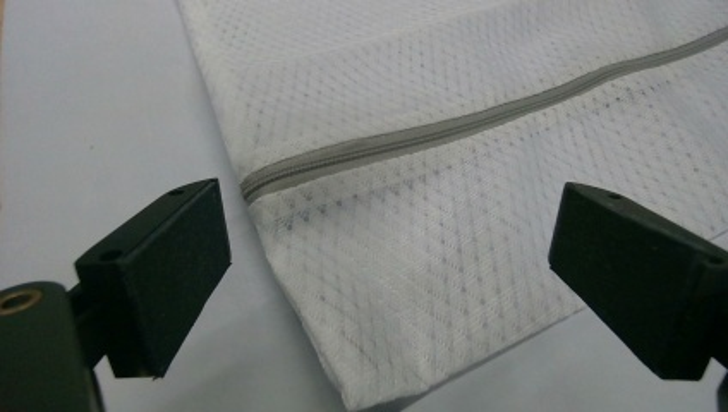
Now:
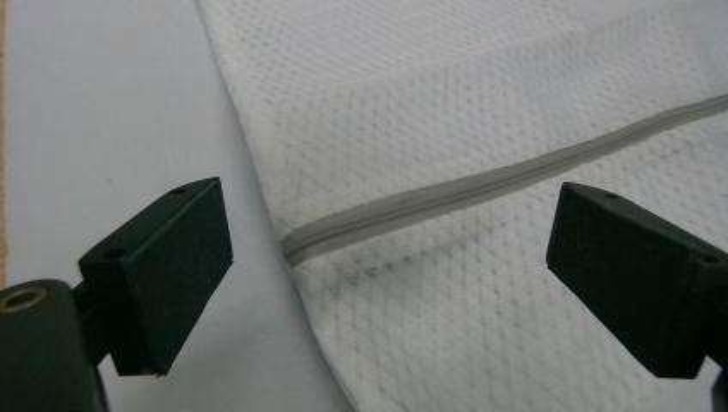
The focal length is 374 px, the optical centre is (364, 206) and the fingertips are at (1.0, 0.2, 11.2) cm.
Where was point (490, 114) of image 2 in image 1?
[441, 75]
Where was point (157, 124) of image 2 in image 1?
[136, 100]
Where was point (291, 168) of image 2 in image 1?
[250, 123]
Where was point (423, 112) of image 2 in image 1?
[377, 76]
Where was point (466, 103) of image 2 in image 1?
[418, 67]
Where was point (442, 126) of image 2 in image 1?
[395, 87]
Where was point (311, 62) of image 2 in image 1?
[277, 41]
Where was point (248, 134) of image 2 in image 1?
[213, 98]
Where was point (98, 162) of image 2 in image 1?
[83, 133]
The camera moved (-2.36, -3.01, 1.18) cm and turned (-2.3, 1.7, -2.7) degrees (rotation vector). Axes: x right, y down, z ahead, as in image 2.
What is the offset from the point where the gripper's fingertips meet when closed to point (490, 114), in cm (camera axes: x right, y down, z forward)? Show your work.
In image 1: (441, 75)
Lens distortion: small
Corrected for the turn = (441, 75) rotated by (2.3, -1.7, 2.7) degrees = (437, 62)
Parallax in x = 437 - 490 = -53 px
Pixels from centre = 437 - 364 = 73 px
Depth = (focal length × move right - pixels from centre × move ahead) / parallax = (374 × (-2.36) - 73 × 1.18) / (-53) = (-882.64 - 86.14) / (-53) = -968.78 / (-53) = 18.3 cm
Right of the camera = (x - centre x) × depth / focal length = (490 - 364) × 18.3 / 374 = 6.2 cm
Down from the camera = (y - centre y) × depth / focal length = (114 - 206) × 18.3 / 374 = -4.5 cm
From the fingertips = (right, down, depth) - fingertips = (6.2, -4.5, 18.3) - (1.0, 0.2, 11.2) = (5.2, -4.7, 7.1) cm
Is that point where the fingertips would close? no
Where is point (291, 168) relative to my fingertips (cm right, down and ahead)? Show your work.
In image 1: (250, 123)
Lens distortion: small
Corrected for the turn = (250, 123) rotated by (2.3, -1.7, 2.7) degrees = (241, 101)
Parallax in y = 101 - 168 = -67 px
Pixels from centre = 101 - 206 = -105 px
Depth = (focal length × move down - pixels from centre × move ahead) / parallax = (374 × (-3.01) - (-105) × 1.18) / (-67) = (-1125.74 - (-123.9)) / (-67) = -1001.84 / (-67) = 15.0 cm
Right of the camera = (x - centre x) × depth / focal length = (291 - 364) × 15.0 / 374 = -2.9 cm
Down from the camera = (y - centre y) × depth / focal length = (168 - 206) × 15.0 / 374 = -1.5 cm
From the fingertips = (right, down, depth) - fingertips = (-2.9, -1.5, 15.0) - (1.0, 0.2, 11.2) = (-3.9, -1.7, 3.8) cm
Is that point where the fingertips would close? no
